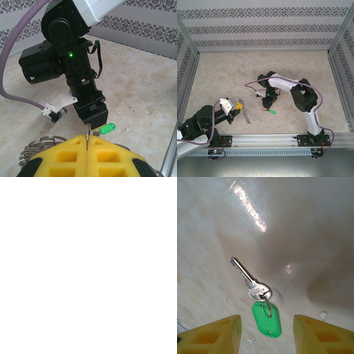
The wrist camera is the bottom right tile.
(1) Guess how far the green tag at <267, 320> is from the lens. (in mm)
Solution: 126
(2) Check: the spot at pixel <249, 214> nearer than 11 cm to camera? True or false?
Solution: true
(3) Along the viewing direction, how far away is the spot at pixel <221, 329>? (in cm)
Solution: 7.0
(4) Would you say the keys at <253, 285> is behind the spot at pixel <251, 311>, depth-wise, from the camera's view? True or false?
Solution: false
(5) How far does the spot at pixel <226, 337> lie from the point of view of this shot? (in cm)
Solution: 6.5
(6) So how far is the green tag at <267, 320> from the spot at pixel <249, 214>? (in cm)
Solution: 8.9
